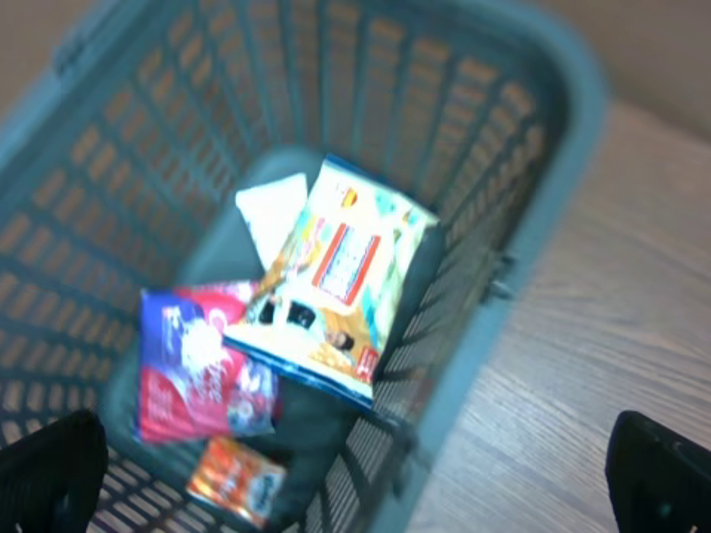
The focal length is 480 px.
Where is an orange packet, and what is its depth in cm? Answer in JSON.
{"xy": [235, 480], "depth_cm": 41.7}
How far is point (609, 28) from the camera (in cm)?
54.6
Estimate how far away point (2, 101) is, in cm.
56.5
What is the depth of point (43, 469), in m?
0.08
